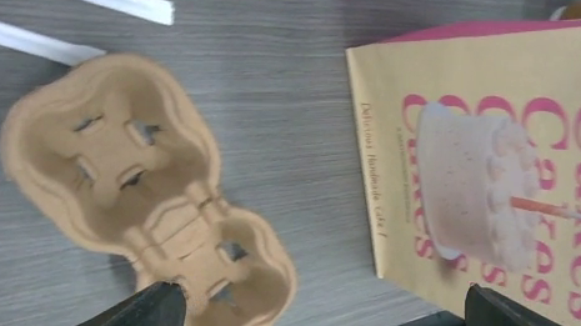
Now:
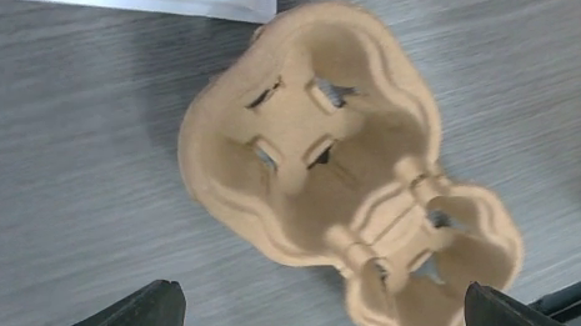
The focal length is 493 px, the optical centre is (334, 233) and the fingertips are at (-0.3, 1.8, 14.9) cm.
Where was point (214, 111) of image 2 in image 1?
[34, 109]
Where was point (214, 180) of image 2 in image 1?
[28, 164]
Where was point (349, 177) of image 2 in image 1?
[149, 192]
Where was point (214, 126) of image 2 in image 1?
[34, 122]
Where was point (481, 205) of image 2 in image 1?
[256, 229]
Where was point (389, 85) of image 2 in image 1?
[179, 122]
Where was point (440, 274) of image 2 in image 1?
[233, 300]
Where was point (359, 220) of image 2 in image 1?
[151, 222]
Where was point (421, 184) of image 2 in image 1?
[208, 206]
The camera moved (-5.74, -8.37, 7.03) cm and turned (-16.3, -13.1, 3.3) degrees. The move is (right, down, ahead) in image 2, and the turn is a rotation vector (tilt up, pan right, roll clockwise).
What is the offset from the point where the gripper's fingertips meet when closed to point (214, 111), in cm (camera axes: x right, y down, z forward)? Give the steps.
Same point in image 1: (34, 109)
Lens distortion: small
With the camera's turn undone = (34, 109) rotated by (16.3, 13.1, -3.3) degrees = (139, -17)
Disparity in y = -17 - 111 = -128 px
Pixels from centre = -17 - 233 = -250 px
Depth = (focal length · move down - pixels from centre · move ahead) / disparity = (493 · (-8.37) - (-250) · 7.03) / (-128) = (-4126.41 - (-1757.5)) / (-128) = -2368.91 / (-128) = 18.5 cm
Right of the camera = (x - centre x) · depth / focal length = (214 - 334) · 18.5 / 493 = -4.5 cm
Down from the camera = (y - centre y) · depth / focal length = (111 - 233) · 18.5 / 493 = -4.6 cm
Offset = (right, down, depth) - fingertips = (-4.5, -4.6, 18.5) - (-0.3, 1.8, 14.9) = (-4.2, -6.4, 3.6) cm
Between the fingers? no
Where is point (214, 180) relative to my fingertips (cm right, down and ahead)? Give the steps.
Same point in image 1: (28, 164)
Lens distortion: small
With the camera's turn undone = (28, 164) rotated by (16.3, 13.1, -3.3) degrees = (144, 42)
Disparity in y = 42 - 180 = -138 px
Pixels from centre = 42 - 233 = -191 px
Depth = (focal length · move down - pixels from centre · move ahead) / disparity = (493 · (-8.37) - (-191) · 7.03) / (-138) = (-4126.41 - (-1342.73)) / (-138) = -2783.68 / (-138) = 20.2 cm
Right of the camera = (x - centre x) · depth / focal length = (214 - 334) · 20.2 / 493 = -4.9 cm
Down from the camera = (y - centre y) · depth / focal length = (180 - 233) · 20.2 / 493 = -2.2 cm
Offset = (right, down, depth) - fingertips = (-4.9, -2.2, 20.2) - (-0.3, 1.8, 14.9) = (-4.6, -4.0, 5.3) cm
Between the fingers? no
